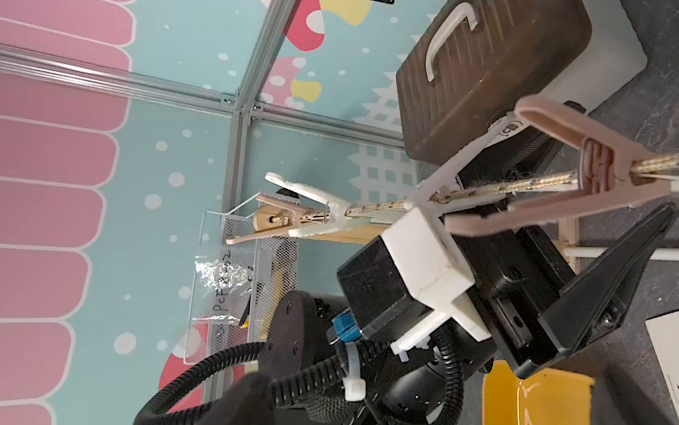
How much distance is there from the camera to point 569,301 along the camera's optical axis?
20.2 centimetres

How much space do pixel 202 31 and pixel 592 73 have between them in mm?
681

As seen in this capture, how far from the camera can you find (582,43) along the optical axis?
0.477 m

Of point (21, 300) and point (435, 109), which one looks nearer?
point (435, 109)

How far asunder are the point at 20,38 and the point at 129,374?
1.897 feet

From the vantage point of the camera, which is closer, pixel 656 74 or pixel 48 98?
pixel 656 74

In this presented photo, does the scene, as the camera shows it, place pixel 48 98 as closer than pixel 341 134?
Yes

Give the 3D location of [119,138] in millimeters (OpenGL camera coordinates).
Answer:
(-403, 139, -950)

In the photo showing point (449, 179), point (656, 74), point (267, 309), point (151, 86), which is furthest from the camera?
point (151, 86)

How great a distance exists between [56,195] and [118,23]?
293mm

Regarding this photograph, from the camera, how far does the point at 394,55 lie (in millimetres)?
909

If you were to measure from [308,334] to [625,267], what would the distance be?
164 millimetres

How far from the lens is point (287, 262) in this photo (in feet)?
2.753

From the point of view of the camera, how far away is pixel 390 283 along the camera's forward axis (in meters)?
0.185

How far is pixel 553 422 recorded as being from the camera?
2.149ft

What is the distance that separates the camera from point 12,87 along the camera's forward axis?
0.911 meters

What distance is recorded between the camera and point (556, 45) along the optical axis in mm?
480

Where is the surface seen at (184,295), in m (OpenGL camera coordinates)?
(-0.260, -0.128, -0.899)

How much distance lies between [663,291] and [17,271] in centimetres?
93.1

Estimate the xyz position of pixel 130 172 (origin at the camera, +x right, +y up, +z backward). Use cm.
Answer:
(-37.5, 7.8, -93.7)

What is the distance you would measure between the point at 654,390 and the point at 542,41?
41.1 centimetres

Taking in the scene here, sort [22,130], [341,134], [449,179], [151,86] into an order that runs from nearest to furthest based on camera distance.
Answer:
[449,179], [22,130], [151,86], [341,134]

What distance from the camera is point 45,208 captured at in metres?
0.870
